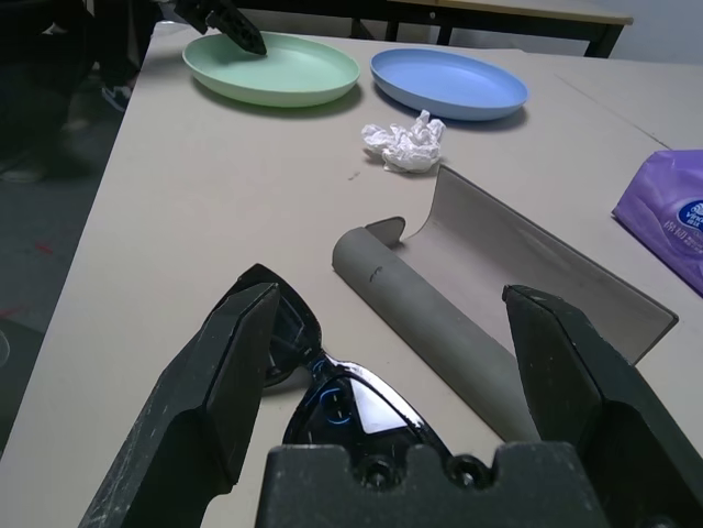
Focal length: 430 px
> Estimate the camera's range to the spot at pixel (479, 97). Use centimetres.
52.7 cm
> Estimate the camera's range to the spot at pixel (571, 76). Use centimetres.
69.4 cm
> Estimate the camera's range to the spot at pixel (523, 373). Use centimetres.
11.2 cm
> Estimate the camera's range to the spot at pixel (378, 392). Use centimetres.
18.4 cm
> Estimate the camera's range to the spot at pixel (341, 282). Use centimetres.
26.1 cm
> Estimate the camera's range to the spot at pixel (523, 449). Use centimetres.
6.2 cm
